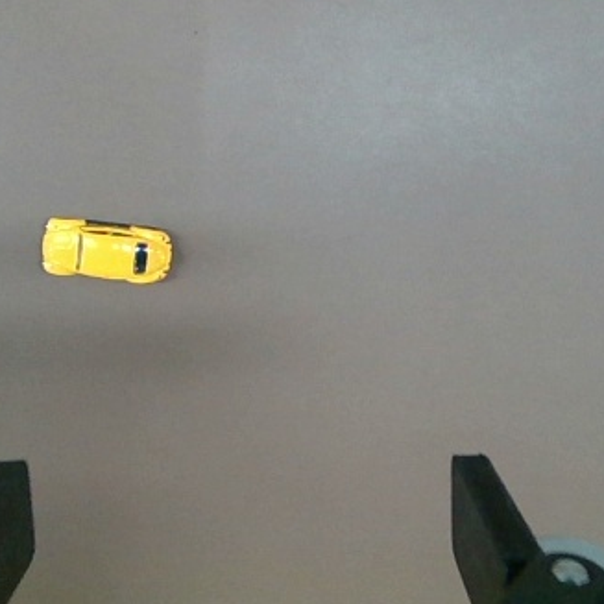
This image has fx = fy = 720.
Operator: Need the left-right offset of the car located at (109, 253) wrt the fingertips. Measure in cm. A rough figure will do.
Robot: 13 cm to the left
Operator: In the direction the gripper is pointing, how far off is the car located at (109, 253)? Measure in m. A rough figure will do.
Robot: about 0.41 m
